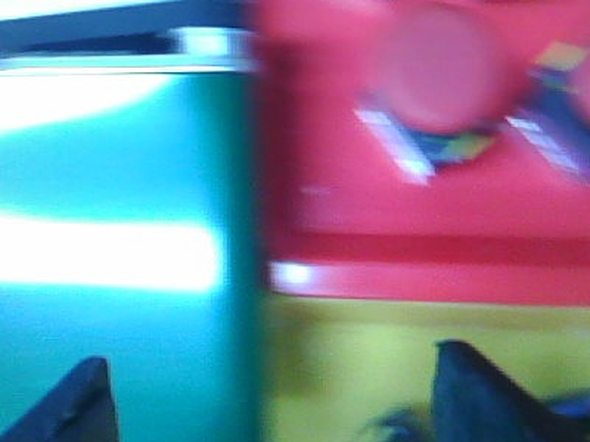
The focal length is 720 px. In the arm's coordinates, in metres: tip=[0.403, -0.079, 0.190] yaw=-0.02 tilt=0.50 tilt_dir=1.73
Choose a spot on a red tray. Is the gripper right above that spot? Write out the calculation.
Red tray: pixel (502, 232)
Going straight down, the gripper lands at: (324, 347)
Error right in the image ≈ 0.069 m
Error up in the image ≈ 0.043 m
Image right, in the arm's axes = (cos(yaw), sin(yaw)) = (cos(-0.02), sin(-0.02)) = (1.000, -0.020)
Image up, in the arm's axes = (-sin(yaw), cos(yaw)) = (0.020, 1.000)
Move = error right × image right + error up × image up = 0.069 × (1.000, -0.020) + 0.043 × (0.020, 1.000) = (0.070, 0.042) m
Target = tip + move = (0.403, -0.079) + (0.070, 0.042) = (0.473, -0.037) m
Length of the move = √(0.070² + 0.042²) = 0.082 m
Lined up (within 0.02 m)? 0.082 ≥ 0.02, so no
